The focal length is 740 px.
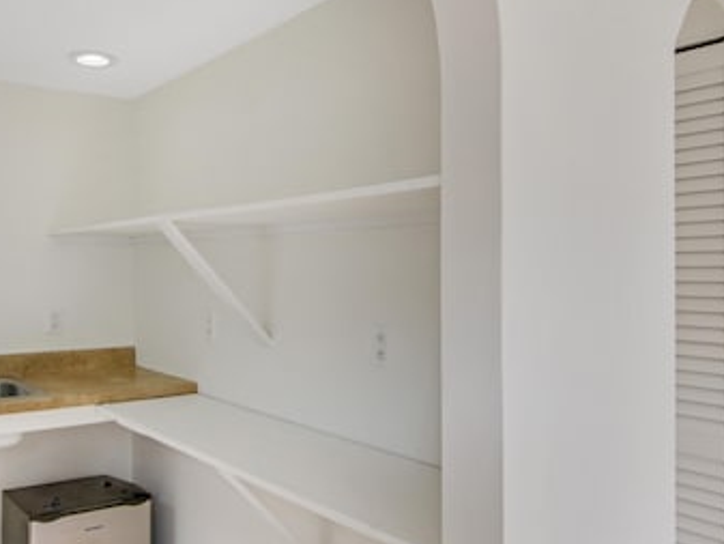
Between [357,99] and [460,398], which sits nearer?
[460,398]

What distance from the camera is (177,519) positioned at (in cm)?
281

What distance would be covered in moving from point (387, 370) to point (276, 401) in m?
0.54

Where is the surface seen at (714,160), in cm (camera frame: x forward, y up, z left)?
(201, 29, -90)

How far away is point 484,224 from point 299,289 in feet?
3.94

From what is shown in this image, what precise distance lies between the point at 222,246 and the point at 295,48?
2.45 feet

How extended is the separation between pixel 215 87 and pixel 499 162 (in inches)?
69.4

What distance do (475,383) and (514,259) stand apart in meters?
0.19

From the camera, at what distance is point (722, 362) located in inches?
78.8

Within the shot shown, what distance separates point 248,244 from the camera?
248 centimetres

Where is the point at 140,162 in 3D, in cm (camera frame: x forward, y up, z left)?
(317, 48, 98)

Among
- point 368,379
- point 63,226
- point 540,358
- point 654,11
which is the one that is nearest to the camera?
point 540,358

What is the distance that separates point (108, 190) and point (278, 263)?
122 cm

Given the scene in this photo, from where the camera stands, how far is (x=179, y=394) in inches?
105

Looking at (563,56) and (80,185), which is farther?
(80,185)

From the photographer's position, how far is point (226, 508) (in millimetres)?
2521

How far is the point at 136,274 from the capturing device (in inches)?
126

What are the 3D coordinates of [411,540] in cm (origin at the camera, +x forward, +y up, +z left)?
(129, -46, -8)

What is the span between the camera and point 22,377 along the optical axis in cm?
287

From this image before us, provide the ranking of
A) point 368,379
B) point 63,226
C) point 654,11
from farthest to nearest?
point 63,226 > point 368,379 > point 654,11

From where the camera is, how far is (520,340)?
1.11m

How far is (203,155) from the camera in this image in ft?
8.85
